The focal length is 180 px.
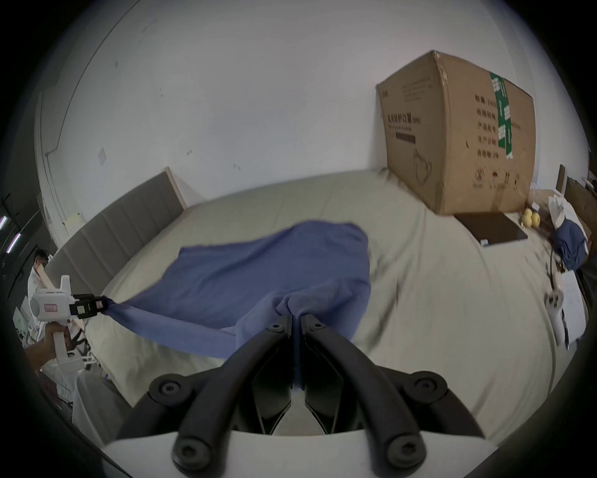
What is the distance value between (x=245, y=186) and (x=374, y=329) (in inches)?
44.18

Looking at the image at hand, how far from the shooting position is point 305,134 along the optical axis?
88.6 cm

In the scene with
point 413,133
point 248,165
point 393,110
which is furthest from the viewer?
point 248,165

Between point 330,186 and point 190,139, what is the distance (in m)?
1.002

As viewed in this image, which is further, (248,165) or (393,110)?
(248,165)

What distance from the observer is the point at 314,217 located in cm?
56.7

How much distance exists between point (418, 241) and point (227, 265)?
0.488 m

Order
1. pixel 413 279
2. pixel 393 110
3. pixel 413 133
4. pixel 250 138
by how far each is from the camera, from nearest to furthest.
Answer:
pixel 413 279 → pixel 413 133 → pixel 393 110 → pixel 250 138

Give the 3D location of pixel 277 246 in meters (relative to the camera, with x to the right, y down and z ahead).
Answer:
(-0.056, 0.018, 0.464)

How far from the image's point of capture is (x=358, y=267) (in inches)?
13.66

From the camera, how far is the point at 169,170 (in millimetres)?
1079

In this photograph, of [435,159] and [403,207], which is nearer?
[435,159]

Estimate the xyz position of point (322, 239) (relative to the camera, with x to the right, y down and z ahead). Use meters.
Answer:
(0.060, 0.000, 0.437)

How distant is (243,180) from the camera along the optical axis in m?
1.098

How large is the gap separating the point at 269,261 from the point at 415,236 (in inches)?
14.80

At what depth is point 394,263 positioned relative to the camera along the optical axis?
33.7 cm

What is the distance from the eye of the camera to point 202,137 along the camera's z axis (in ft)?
3.062

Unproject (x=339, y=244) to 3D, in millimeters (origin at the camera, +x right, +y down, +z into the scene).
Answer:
(96, 11, 411)

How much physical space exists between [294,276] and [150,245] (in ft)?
3.181

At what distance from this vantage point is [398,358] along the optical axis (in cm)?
19.2

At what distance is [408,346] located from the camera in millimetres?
199

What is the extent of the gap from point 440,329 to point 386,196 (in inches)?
19.93

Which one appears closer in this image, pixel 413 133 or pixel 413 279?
pixel 413 279
